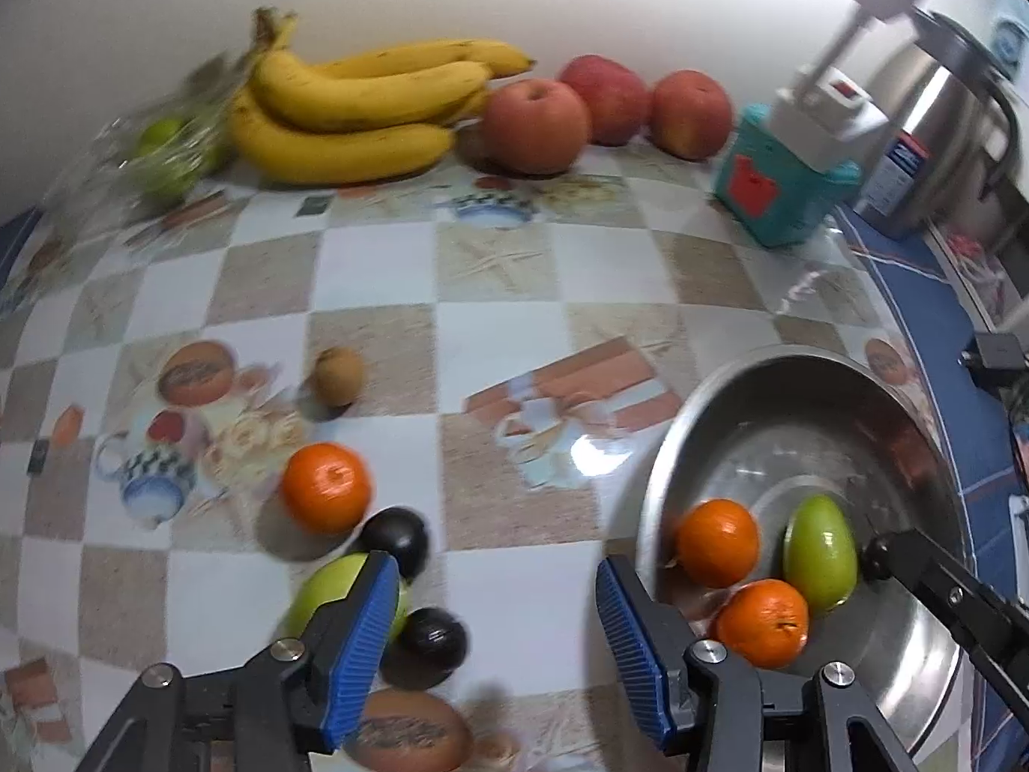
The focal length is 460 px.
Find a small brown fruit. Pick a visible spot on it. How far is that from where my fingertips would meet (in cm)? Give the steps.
Where the fingertips would meet: pixel (491, 560), depth ≈ 13.1 cm
Small brown fruit: pixel (336, 381), depth ≈ 18.7 cm
Ahead = object depth − fingertip depth = 18.7 − 13.1 = 5.6 cm
Right of the fingertips ≈ -6.6 cm
Down from the fingertips ≈ -6.0 cm
Straight-line distance = √(ahead² + right² + down²) = √(5.6² + (-6.6)² + (-6.0)²) = 10.5 cm
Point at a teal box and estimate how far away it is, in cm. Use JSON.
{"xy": [778, 198], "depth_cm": 23.2}
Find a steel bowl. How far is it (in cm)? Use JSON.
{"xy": [786, 424], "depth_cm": 21.0}
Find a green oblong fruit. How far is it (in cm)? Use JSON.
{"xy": [820, 543], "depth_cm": 15.9}
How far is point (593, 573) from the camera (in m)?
0.183
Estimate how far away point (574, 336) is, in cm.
22.4
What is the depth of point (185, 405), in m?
0.200
